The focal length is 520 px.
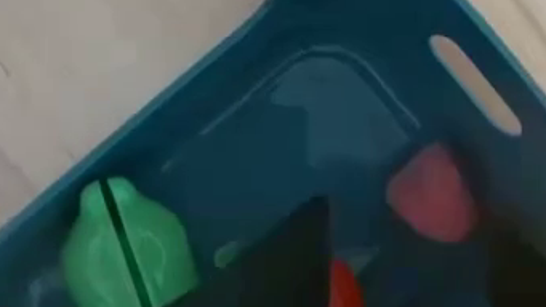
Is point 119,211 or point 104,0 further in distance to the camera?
point 104,0

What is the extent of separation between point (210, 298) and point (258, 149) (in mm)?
99

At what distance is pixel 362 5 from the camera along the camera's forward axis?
13.2cm

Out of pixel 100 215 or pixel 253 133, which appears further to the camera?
pixel 253 133

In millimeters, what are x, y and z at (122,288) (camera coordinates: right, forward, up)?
(-34, 130, -31)

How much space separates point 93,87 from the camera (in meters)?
0.164

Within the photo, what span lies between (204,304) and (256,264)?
0.012 meters

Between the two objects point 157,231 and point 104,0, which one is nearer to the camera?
point 157,231

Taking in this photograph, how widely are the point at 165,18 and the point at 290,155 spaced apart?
0.057 m

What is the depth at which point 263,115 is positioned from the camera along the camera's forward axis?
0.533 ft

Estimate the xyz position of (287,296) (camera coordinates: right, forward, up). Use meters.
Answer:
(0.002, 0.068, -0.018)

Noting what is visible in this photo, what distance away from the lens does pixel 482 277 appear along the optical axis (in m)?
0.149

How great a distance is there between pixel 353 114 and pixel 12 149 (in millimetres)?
100

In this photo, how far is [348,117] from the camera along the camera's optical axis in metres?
0.164

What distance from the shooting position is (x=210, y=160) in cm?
16.2

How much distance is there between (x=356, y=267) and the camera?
0.164m

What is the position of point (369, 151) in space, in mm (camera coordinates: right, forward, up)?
(31, 165, 1)

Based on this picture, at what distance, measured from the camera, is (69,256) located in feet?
0.438

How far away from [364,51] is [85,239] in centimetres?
9.1

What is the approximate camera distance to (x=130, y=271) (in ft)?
0.427

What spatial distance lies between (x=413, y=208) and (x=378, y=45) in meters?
0.052
